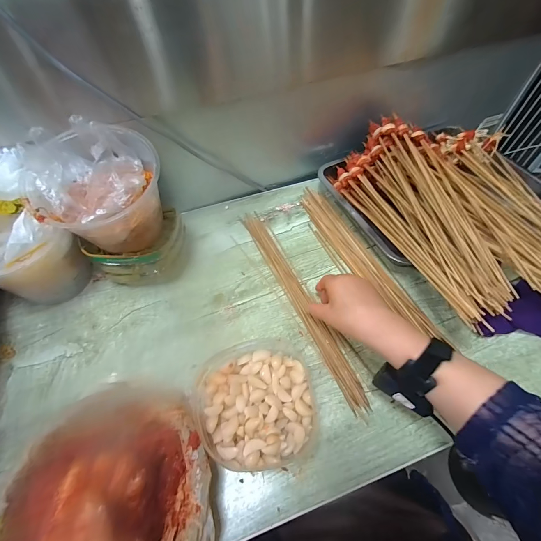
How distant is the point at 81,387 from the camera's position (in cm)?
40.9

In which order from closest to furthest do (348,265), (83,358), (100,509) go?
(100,509)
(83,358)
(348,265)

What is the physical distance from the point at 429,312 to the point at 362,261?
138 mm

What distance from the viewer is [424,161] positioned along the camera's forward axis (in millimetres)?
554

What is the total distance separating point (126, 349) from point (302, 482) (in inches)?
12.45

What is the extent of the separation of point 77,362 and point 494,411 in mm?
530

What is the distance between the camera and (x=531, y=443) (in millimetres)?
240

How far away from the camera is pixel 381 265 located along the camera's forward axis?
1.732 ft

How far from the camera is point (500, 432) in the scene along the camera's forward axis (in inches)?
9.99

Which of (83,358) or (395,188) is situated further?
(395,188)

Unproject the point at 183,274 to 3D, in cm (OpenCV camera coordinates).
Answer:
(-16.0, 0.9, 52.8)

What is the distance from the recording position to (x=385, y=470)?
352mm

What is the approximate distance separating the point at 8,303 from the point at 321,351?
0.537 metres

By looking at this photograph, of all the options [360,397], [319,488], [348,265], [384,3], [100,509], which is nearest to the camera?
[100,509]

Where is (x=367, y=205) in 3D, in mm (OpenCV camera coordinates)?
(184, -122, 558)

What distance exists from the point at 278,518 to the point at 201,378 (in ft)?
0.612

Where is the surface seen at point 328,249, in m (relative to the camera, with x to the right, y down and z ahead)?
(0.109, -0.039, 0.553)

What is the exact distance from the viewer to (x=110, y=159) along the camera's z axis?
1.418 ft

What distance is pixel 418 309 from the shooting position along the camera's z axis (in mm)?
471

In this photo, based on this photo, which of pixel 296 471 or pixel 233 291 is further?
pixel 233 291

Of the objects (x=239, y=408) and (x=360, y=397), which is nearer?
(x=239, y=408)

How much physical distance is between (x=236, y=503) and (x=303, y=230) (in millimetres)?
448

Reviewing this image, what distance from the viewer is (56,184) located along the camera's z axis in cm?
38.0
